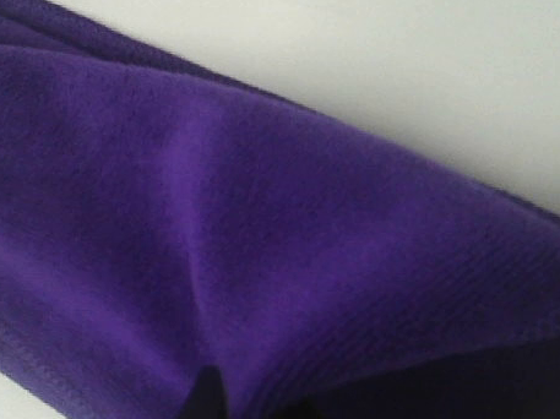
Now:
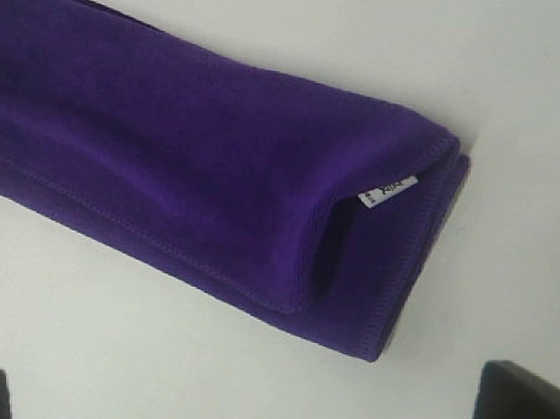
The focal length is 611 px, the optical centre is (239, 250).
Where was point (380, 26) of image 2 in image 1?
[432, 1]
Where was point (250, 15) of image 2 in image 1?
out of view
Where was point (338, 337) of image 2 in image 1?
out of view
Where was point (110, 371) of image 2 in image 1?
out of view
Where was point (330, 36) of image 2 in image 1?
[339, 25]
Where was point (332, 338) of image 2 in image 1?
out of view
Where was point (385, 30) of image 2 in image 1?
[442, 8]
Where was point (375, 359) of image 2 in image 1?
out of view
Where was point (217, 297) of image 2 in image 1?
out of view
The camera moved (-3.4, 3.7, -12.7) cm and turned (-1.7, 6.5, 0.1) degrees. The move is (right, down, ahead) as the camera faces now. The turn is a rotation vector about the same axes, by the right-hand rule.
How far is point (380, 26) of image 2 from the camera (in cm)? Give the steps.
In image 1: (432, 1)
Lens distortion: small
With the camera's turn undone = (432, 1) rotated by (1.7, -6.5, -0.1) degrees = (360, -13)
Parallax in y = -13 − 26 = -39 px
Pixels from centre = -13 − 250 = -263 px
Depth = (focal length × move down − pixels from centre × move ahead) ÷ parallax = (611 × 3.7 − (-263) × (-12.7)) ÷ (-39) = (2260.7 − 3340.1) ÷ (-39) = -1079.4 ÷ (-39) = 27.7 cm
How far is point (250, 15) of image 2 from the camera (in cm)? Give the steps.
In image 1: out of view, so can't triangulate
Estimated depth ≈ 29.3 cm
